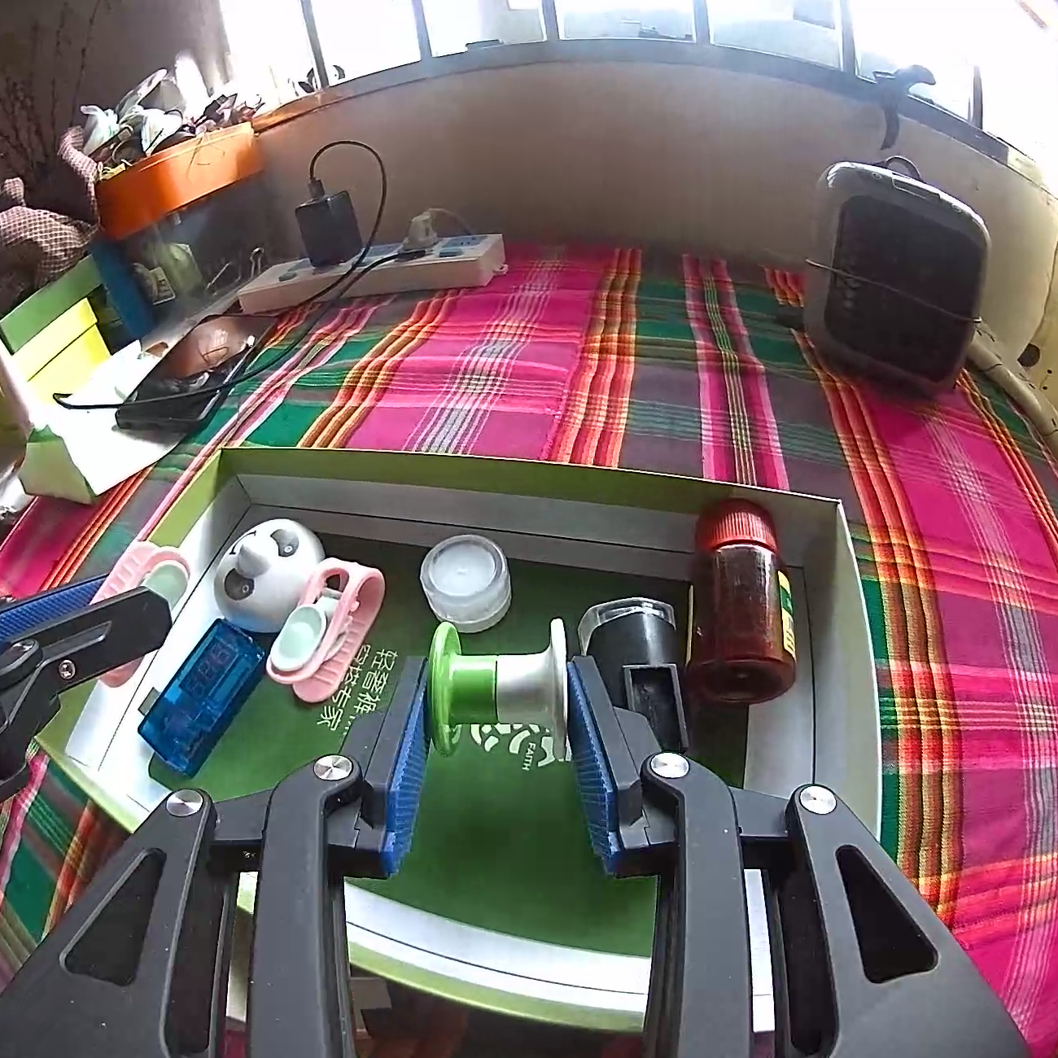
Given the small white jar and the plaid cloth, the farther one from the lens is the plaid cloth.
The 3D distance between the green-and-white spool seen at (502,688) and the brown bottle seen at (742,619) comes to 2.5 inches.
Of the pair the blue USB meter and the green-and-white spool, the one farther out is the blue USB meter.
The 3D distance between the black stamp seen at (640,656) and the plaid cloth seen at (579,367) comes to 7.2 inches.
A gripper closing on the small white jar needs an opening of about 1.0 inches.
